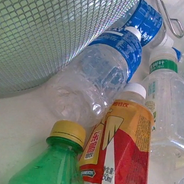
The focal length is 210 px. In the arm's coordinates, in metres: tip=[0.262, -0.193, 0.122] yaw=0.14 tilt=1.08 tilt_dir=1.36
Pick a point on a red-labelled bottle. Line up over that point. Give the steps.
Red-labelled bottle: pixel (117, 150)
Where the gripper would land: (37, 182)
Error right in the image ≈ 0.060 m
Error up in the image ≈ 0.026 m
Image right, in the arm's axes = (cos(yaw), sin(yaw)) = (cos(0.14), sin(0.14)) = (0.990, 0.140)
Image up, in the arm's axes = (-sin(yaw), cos(yaw)) = (-0.140, 0.990)
Move = error right * image right + error up * image up = 0.060 * (0.990, 0.140) + 0.026 * (-0.140, 0.990) = (0.056, 0.034) m
Target = tip + move = (0.262, -0.193) + (0.056, 0.034) = (0.318, -0.159) m
Length of the move = sqrt(0.056^2 + 0.034^2) = 0.066 m
Lined up before moving (within 0.02 m)? 0.066 >= 0.02, so no
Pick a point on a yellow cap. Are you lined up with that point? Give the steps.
Yellow cap: pixel (67, 132)
Where the gripper would land: (37, 182)
Error right in the image ≈ 0.023 m
Error up in the image ≈ 0.039 m
Image right, in the arm's axes = (cos(yaw), sin(yaw)) = (cos(0.14), sin(0.14)) = (0.990, 0.140)
Image up, in the arm's axes = (-sin(yaw), cos(yaw)) = (-0.140, 0.990)
Move = error right * image right + error up * image up = 0.023 * (0.990, 0.140) + 0.039 * (-0.140, 0.990) = (0.017, 0.042) m
Target = tip + move = (0.262, -0.193) + (0.017, 0.042) = (0.279, -0.151) m
Length of the move = sqrt(0.017^2 + 0.042^2) = 0.045 m
Lined up (within 0.02 m)? 0.045 >= 0.02, so no
